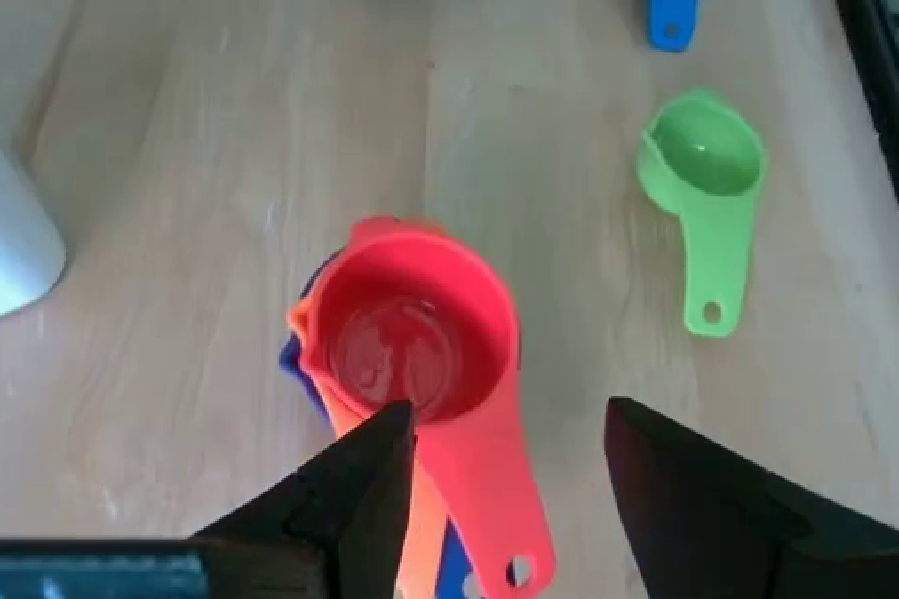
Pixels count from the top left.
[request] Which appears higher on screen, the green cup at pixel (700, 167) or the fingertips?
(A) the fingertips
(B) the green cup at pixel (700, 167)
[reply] (B) the green cup at pixel (700, 167)
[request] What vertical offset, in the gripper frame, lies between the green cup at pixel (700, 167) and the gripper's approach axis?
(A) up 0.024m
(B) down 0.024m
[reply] (A) up 0.024m
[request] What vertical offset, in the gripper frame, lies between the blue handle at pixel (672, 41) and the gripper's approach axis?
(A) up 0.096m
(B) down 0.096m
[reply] (A) up 0.096m
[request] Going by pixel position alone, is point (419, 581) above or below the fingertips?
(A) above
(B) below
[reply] (B) below
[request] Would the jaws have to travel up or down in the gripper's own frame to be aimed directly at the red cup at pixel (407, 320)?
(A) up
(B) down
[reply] (B) down
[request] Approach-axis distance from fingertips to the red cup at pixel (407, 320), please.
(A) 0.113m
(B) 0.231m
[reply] (A) 0.113m
